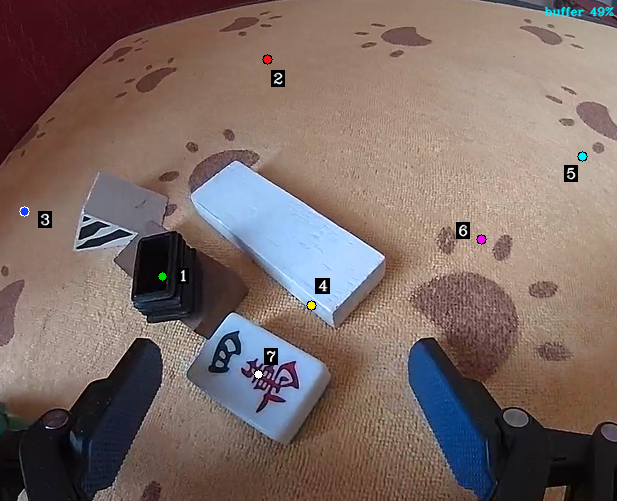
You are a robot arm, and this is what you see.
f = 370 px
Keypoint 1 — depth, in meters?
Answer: 0.117
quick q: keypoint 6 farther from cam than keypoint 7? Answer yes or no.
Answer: Yes
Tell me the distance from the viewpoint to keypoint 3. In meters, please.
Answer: 0.214
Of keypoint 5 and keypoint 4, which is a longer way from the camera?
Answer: keypoint 5
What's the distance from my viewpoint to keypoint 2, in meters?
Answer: 0.265
